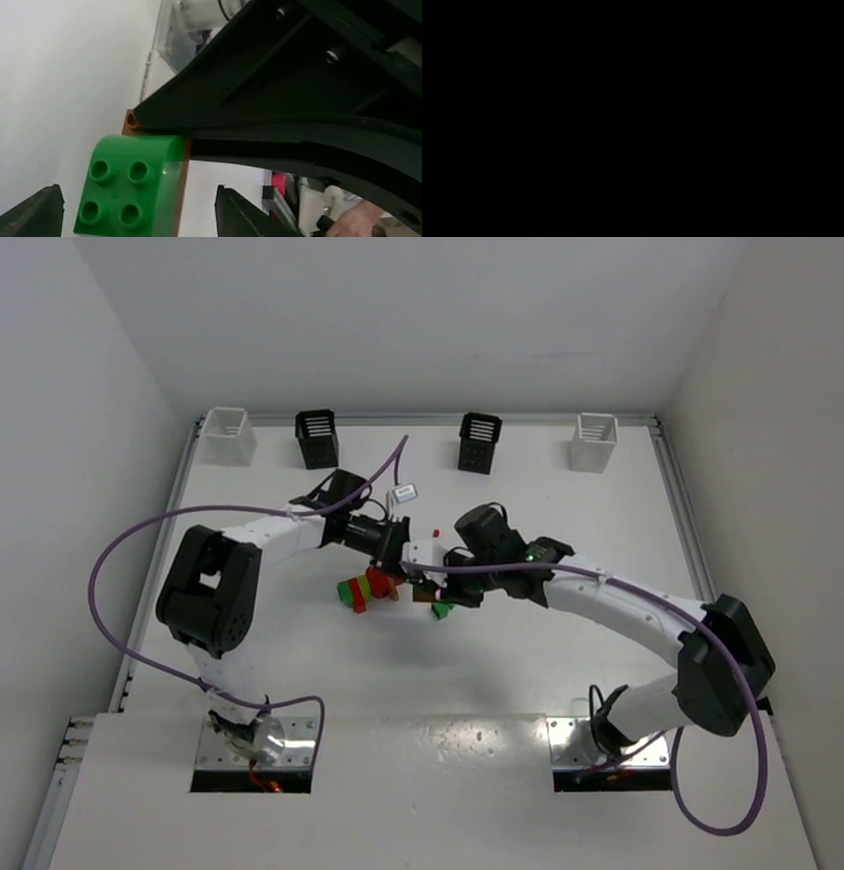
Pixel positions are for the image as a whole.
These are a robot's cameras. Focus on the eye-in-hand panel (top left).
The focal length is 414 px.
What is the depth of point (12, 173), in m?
0.272
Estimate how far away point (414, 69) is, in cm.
13.0
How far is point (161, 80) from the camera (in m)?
0.457
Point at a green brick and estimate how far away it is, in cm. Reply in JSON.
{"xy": [125, 193], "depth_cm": 14.8}
